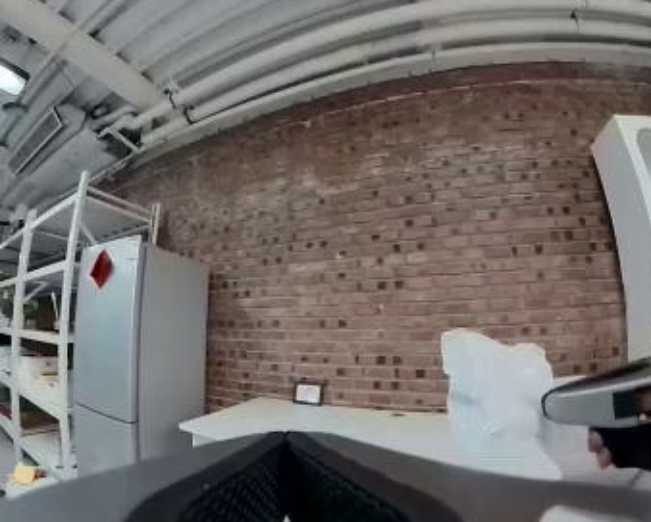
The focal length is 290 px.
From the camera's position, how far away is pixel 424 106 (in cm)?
155.5

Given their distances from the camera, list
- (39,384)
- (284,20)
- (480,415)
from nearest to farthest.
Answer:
1. (480,415)
2. (39,384)
3. (284,20)

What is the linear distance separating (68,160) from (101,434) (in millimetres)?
2404

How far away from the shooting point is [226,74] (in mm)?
1486

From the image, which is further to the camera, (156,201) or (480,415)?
(156,201)

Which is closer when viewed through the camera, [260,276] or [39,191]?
[260,276]

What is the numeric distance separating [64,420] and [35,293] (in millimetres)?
1301

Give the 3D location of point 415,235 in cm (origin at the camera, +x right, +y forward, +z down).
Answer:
(43.6, 140.8, -12.5)

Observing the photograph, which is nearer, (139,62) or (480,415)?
(480,415)

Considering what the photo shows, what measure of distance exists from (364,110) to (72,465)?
104.25 inches

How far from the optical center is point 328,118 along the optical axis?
1.727 meters

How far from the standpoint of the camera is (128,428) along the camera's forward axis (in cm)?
93.7

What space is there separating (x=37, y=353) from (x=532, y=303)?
355.8cm

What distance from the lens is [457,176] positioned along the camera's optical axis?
1413 mm

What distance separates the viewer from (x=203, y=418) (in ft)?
3.268

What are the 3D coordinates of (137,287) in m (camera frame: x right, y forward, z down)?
(-0.818, 1.104, 0.107)

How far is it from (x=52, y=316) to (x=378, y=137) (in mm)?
3108

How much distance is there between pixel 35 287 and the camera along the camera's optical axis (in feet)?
5.473

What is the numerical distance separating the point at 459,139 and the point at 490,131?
17.4cm

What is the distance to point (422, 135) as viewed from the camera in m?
1.518

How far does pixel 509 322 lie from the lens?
119.1 centimetres

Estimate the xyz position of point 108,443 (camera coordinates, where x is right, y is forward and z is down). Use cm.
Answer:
(-98.2, 95.2, 83.8)

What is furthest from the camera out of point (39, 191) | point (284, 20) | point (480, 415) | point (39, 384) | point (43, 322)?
point (39, 191)
